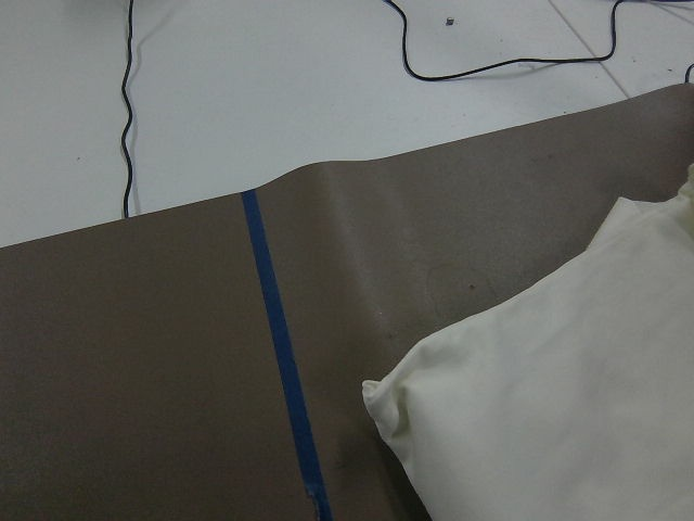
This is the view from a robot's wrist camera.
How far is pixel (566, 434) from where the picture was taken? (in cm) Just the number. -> 26.2
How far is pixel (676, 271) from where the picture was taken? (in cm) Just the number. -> 30.0
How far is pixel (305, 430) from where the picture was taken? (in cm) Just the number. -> 27.3
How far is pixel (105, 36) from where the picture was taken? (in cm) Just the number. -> 61.9
